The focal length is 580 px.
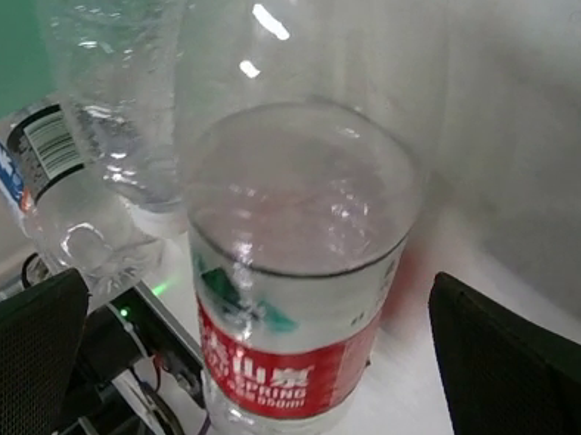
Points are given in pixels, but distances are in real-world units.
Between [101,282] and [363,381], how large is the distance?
0.15m

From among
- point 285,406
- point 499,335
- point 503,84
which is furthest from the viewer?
point 285,406

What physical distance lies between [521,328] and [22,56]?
173mm

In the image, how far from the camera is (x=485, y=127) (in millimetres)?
140

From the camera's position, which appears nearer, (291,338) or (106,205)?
(291,338)

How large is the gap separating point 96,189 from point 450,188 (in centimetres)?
19.9

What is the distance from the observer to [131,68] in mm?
168

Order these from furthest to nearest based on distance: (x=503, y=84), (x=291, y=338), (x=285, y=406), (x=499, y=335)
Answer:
(x=285, y=406) → (x=291, y=338) → (x=503, y=84) → (x=499, y=335)

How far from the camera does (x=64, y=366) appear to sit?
0.13 metres

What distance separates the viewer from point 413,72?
147mm

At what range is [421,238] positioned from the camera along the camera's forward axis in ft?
0.59

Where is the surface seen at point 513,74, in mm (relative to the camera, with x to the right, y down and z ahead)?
(49, -31, 126)

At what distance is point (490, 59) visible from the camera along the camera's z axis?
12.9 cm

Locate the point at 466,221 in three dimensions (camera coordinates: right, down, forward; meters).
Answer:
(0.049, 0.001, 0.162)

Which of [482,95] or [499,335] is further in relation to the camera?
[482,95]

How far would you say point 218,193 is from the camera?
0.14m

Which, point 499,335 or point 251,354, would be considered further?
point 251,354

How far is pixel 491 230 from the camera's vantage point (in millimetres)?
156

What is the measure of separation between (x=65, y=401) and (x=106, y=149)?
351 millimetres

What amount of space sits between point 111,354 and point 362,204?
0.43m

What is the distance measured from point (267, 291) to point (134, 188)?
0.09m

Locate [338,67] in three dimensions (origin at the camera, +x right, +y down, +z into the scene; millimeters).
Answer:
(13, -40, 152)

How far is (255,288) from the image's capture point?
14.5 cm
